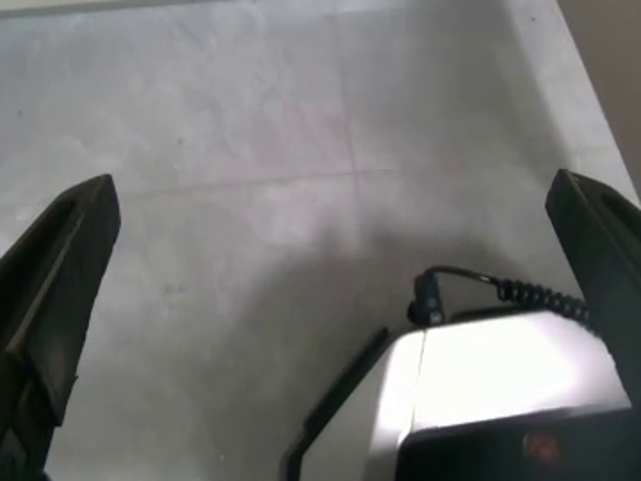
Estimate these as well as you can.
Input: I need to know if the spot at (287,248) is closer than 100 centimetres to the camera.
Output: Yep.
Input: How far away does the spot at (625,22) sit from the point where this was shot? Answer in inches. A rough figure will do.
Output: 25 inches.
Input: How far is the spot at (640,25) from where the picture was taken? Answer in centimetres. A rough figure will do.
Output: 62 centimetres.
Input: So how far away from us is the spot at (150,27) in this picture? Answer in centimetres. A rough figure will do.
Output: 81 centimetres.
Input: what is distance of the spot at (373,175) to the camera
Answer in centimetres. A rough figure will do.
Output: 82 centimetres.
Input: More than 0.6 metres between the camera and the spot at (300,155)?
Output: Yep.
